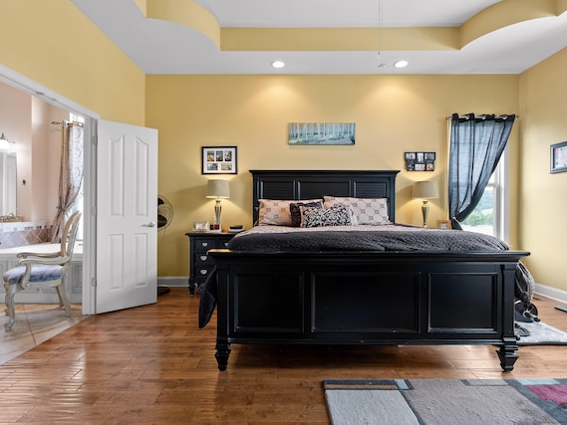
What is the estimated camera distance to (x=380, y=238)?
222 cm

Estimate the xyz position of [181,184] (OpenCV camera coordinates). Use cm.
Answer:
(-146, -40, 474)

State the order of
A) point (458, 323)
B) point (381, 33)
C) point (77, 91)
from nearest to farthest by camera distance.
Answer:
point (458, 323)
point (77, 91)
point (381, 33)

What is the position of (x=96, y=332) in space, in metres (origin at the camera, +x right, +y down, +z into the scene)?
(-1.68, 1.08, 2.95)

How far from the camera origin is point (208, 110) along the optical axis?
15.5ft

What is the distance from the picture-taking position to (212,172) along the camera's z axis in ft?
15.5

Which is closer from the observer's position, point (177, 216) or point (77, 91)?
point (77, 91)

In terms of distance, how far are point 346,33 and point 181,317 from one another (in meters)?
3.78

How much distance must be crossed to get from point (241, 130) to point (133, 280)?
8.00 feet

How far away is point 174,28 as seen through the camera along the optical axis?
351 cm

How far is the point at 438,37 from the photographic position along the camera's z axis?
399 cm

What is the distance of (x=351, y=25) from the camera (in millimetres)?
3984

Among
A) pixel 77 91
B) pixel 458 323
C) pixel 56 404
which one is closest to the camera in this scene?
pixel 56 404

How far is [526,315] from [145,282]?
4.04 metres

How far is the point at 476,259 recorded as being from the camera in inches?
85.4

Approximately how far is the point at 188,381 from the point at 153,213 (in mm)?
2338

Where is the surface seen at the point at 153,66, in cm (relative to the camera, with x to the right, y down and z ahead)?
(-175, -198, 445)

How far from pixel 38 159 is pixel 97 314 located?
2.81m

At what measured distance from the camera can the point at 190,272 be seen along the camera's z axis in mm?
4275

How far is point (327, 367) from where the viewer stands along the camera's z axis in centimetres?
229

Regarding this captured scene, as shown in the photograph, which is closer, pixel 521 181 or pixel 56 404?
pixel 56 404

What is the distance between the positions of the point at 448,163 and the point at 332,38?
7.68 ft

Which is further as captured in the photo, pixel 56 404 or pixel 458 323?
pixel 458 323
